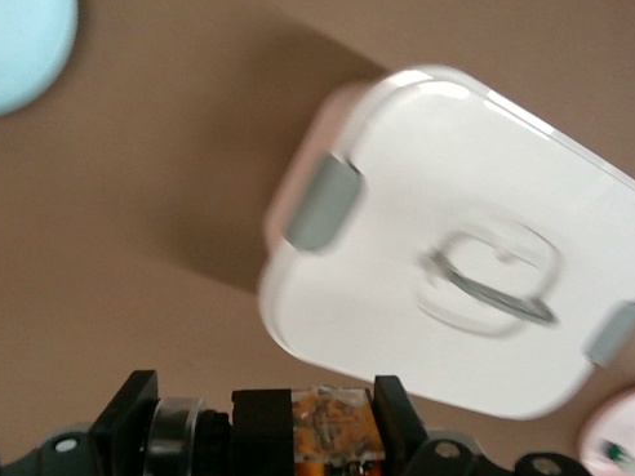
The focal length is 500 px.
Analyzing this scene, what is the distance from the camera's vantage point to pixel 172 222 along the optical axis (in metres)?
0.472

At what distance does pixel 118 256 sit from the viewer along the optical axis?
1.544 feet

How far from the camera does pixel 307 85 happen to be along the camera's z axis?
1.490 feet

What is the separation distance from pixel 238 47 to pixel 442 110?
19.6 centimetres

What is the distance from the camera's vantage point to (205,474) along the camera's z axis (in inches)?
5.05

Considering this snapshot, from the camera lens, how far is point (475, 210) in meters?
0.370

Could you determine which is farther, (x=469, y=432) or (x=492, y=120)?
(x=469, y=432)

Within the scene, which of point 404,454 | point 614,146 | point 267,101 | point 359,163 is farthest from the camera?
point 614,146

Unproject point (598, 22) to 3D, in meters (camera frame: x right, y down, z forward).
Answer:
(0.284, -0.219, 0.507)

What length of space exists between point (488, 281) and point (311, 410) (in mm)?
287

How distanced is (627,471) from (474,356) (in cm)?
57.6

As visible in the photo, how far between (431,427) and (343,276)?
41.4 cm

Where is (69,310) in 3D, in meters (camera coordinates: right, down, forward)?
(-0.243, 0.071, 0.479)

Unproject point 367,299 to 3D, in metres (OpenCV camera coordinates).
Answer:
(0.037, 0.046, 0.378)

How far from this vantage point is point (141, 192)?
0.453 m

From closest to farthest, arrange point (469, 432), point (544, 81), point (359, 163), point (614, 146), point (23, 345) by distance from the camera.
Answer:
1. point (359, 163)
2. point (23, 345)
3. point (544, 81)
4. point (614, 146)
5. point (469, 432)

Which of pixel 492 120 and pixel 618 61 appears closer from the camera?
pixel 492 120

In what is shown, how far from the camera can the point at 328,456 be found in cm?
13.0

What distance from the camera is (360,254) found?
0.360 meters

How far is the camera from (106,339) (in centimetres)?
50.3

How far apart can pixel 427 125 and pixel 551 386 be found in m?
0.289

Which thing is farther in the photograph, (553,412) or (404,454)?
(553,412)

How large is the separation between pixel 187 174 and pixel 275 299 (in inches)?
6.62
